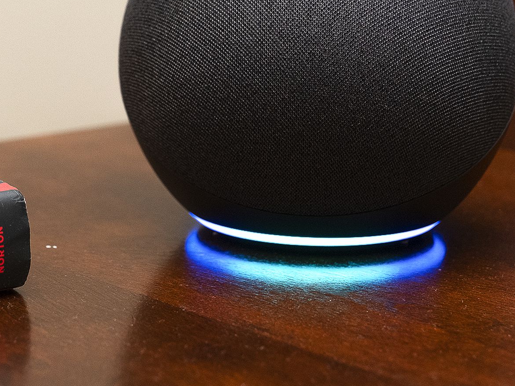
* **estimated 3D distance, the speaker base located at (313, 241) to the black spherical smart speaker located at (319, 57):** 7.8 centimetres
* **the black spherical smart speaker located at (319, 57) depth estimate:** 59.3 centimetres
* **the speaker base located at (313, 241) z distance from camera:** 63.2 centimetres
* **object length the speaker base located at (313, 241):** 9.1 centimetres
